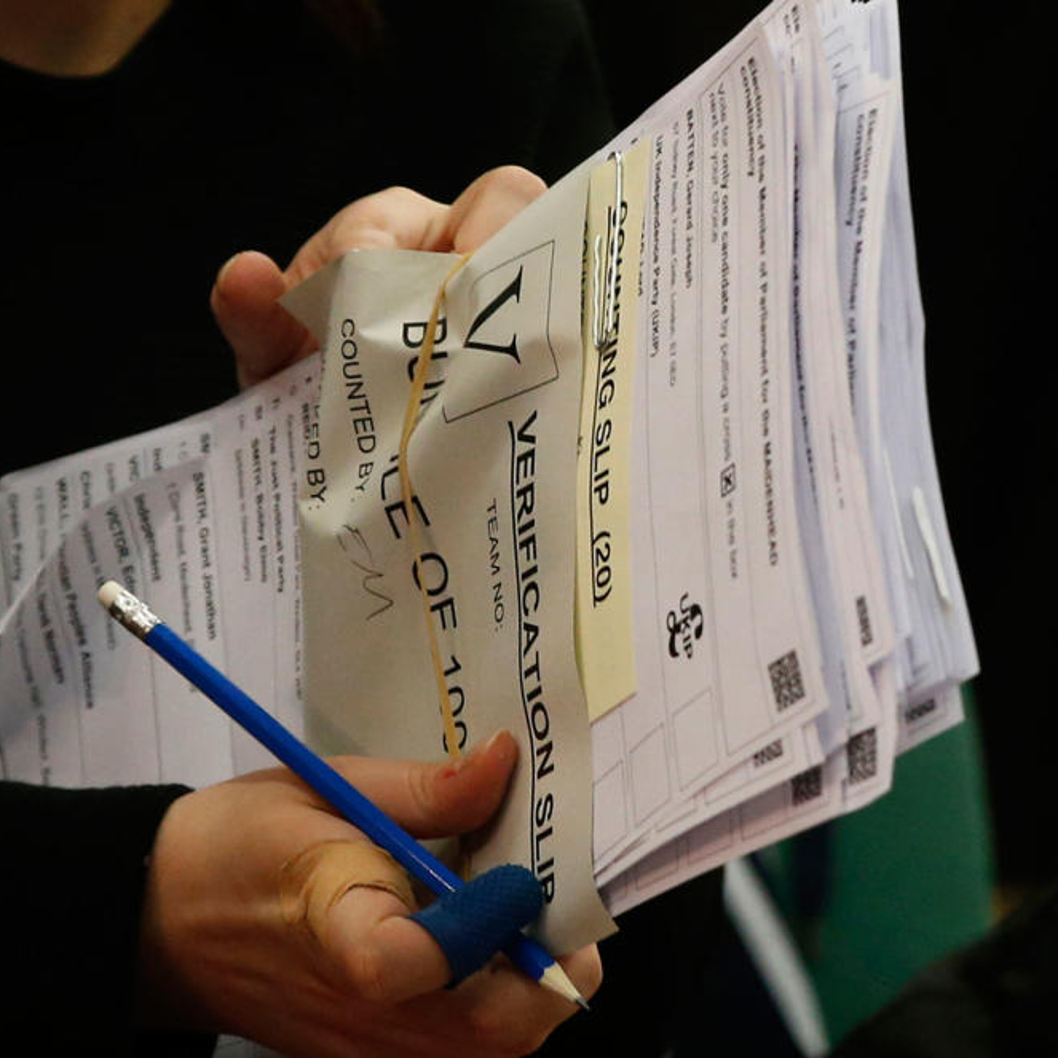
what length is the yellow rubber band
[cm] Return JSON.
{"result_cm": 14.7}

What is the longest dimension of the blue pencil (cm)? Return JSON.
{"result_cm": 18.2}

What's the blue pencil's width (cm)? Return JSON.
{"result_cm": 0.7}

